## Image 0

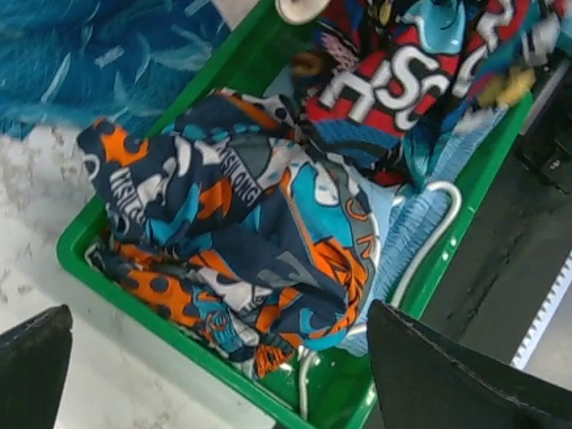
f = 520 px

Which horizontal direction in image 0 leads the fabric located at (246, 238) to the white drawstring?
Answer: Right
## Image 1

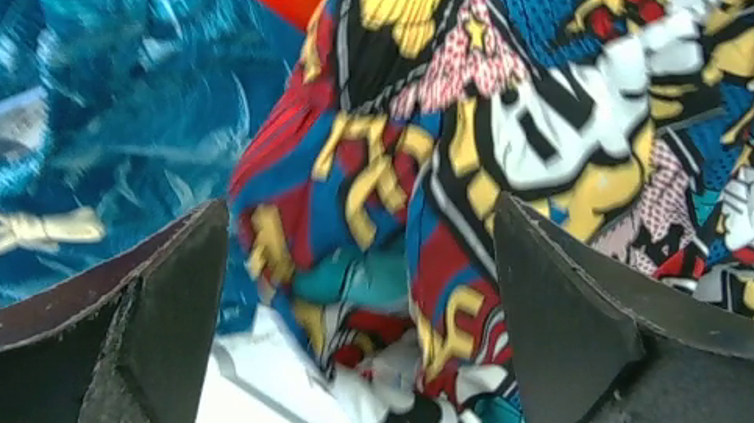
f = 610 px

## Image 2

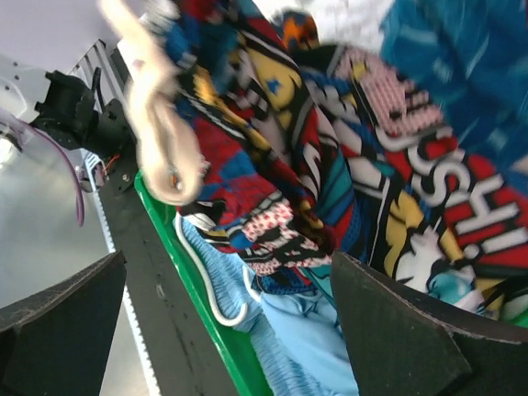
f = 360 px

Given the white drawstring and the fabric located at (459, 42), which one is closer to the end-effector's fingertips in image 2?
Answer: The white drawstring
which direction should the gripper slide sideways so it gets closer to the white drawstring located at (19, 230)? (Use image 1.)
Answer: Left
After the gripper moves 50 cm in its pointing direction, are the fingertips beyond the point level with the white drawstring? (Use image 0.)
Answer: Yes
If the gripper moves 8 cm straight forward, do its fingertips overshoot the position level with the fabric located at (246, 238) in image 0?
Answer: No
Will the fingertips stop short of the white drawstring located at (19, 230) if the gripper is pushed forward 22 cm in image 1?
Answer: No
